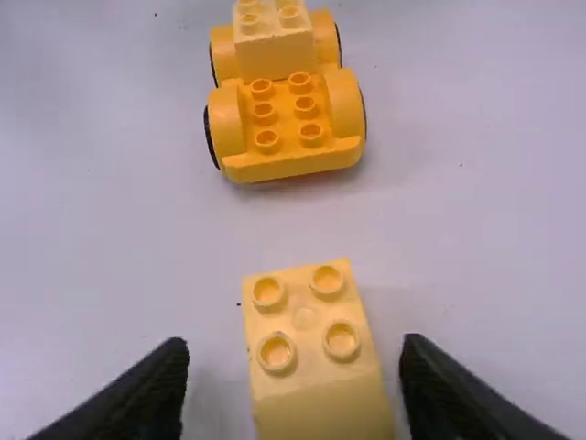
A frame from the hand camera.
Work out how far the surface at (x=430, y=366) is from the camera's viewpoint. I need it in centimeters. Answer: 7.4 cm
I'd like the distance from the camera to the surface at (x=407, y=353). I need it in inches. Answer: 3.5 in
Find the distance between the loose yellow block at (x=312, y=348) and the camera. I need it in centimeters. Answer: 8.9 cm
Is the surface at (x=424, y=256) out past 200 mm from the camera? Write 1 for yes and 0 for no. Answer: 0
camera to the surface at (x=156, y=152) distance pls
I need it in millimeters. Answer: 167 mm
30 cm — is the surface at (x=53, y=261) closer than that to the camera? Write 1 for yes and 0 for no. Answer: 1
